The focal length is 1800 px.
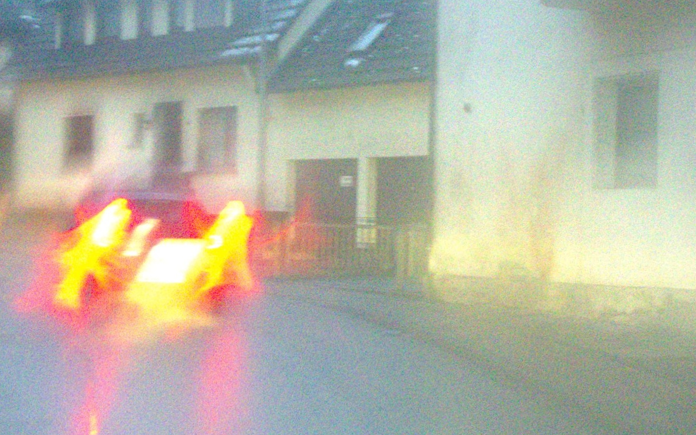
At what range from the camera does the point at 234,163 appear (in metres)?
36.3

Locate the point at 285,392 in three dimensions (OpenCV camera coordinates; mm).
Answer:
(-464, 1303, 13470)

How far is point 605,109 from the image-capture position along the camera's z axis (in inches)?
778

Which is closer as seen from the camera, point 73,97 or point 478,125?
point 478,125

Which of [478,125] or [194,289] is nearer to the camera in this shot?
[194,289]

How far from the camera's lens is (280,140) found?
35.2m

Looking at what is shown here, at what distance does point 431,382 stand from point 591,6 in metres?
6.19

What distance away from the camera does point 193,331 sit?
19680 millimetres

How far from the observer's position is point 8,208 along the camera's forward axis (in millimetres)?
44995

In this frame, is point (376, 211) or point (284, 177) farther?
point (284, 177)

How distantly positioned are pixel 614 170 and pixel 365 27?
610 inches

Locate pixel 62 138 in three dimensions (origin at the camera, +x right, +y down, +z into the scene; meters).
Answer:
(-6.73, -1.86, 42.39)

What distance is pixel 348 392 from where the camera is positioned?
43.0 ft

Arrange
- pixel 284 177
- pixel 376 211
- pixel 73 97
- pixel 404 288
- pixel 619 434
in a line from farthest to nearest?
pixel 73 97
pixel 284 177
pixel 376 211
pixel 404 288
pixel 619 434

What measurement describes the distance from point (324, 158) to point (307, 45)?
246 centimetres

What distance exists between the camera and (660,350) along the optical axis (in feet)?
55.5

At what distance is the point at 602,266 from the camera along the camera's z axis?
1967 cm

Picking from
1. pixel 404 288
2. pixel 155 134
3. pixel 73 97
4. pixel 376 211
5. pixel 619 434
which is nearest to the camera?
pixel 619 434

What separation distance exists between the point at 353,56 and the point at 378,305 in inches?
502

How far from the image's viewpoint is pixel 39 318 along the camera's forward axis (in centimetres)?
1956

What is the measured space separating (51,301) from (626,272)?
623cm

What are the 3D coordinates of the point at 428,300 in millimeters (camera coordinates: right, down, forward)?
(1038, 1074, 23268)

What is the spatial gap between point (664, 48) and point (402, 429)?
323 inches
